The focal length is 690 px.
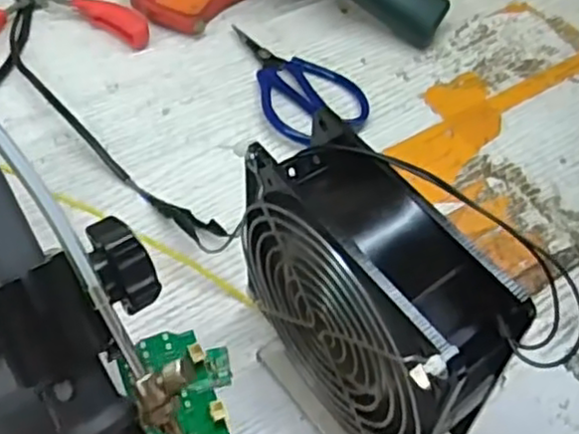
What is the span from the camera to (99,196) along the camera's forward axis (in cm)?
40.9

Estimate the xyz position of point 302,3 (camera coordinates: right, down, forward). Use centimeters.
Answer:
(1.0, -16.6, 52.2)

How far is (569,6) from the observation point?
528 millimetres

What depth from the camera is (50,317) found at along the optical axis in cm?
19.7

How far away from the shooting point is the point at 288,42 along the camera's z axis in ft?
1.623

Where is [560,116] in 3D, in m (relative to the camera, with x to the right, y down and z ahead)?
(0.186, -0.069, 0.460)

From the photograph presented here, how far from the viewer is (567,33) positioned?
1.681 ft

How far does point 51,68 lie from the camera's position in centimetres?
47.1

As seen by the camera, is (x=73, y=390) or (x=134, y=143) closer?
(x=73, y=390)

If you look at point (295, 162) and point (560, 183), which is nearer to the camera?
point (295, 162)

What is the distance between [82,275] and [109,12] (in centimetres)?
33.6

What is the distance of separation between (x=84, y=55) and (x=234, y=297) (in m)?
0.219

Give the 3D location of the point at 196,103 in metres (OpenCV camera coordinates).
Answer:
(-0.062, -0.076, 0.456)

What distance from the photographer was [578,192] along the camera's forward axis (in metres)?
0.422

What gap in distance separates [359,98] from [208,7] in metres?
0.133

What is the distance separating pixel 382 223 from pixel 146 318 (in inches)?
6.56

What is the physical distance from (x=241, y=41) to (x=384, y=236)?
284 mm

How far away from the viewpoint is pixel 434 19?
1.566 ft

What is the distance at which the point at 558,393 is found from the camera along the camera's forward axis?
1.148 feet

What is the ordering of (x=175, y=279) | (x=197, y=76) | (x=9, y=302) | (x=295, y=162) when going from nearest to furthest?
1. (x=9, y=302)
2. (x=295, y=162)
3. (x=175, y=279)
4. (x=197, y=76)

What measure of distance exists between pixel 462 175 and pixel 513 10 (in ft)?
0.605

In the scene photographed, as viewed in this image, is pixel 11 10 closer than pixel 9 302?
No

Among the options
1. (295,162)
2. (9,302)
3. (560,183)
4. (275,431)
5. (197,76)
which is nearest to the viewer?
(9,302)
